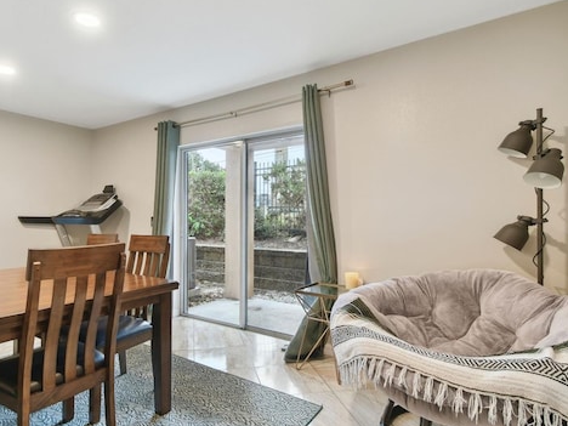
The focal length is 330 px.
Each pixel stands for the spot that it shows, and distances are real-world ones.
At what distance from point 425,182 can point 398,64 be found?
0.93 meters

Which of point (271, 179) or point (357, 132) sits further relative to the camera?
point (271, 179)

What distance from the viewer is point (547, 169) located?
1.84 m

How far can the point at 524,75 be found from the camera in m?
2.25

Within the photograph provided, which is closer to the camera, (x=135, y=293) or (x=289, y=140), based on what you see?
(x=135, y=293)

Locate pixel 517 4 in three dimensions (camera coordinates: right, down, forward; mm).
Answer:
(1429, -1295, 2185)

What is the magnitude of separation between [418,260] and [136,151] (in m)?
3.58

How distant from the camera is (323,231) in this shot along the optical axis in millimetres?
2849

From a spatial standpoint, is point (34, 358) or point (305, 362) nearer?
point (34, 358)

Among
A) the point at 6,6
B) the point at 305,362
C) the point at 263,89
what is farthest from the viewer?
the point at 263,89

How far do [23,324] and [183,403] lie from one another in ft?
3.87

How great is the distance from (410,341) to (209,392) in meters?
1.32

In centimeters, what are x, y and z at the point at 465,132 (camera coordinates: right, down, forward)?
(123, -55, 241)

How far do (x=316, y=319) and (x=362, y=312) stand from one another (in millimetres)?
1026

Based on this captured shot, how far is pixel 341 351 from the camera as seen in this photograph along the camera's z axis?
1.53 metres

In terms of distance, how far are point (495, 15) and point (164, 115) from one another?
11.0 ft

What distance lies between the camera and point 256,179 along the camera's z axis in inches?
139

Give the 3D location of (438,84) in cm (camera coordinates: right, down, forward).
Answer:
(109, -93, 250)

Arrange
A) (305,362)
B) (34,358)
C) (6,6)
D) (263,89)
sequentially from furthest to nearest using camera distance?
(263,89) → (305,362) → (6,6) → (34,358)

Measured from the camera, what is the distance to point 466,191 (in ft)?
7.87

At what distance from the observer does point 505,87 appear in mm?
2299

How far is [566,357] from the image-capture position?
1.26 m

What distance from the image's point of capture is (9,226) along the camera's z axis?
12.5 ft
